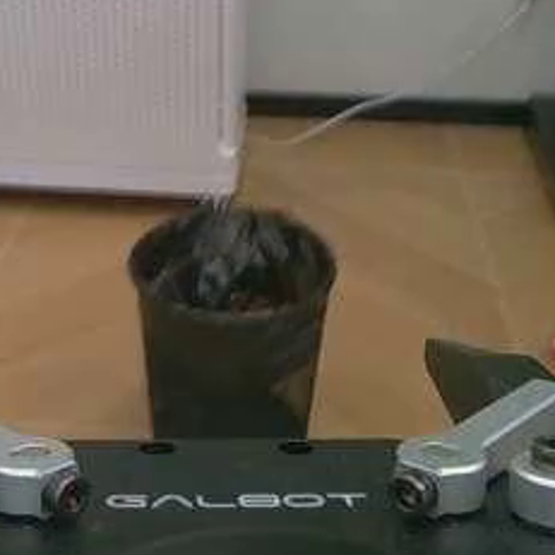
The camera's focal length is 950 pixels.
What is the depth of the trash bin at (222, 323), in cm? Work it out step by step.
Real size ≈ 20.1 cm
Opposite edges: (142, 323), (323, 323)
Size in the image = 323 - 142 = 181 px
Depth = focal length * real size / size in the image = 950 * 20.1 / 181 = 105.5 cm
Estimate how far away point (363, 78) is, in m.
2.061
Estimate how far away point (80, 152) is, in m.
1.680
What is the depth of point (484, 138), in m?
2.009
